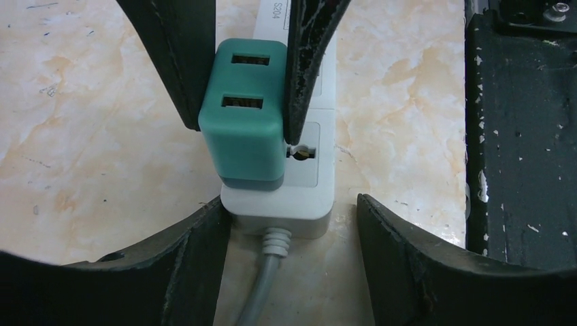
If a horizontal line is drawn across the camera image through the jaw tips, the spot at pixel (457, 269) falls below it.
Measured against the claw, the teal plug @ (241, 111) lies left.
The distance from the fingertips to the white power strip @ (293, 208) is 1 in.
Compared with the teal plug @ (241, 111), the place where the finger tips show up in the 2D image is lower.
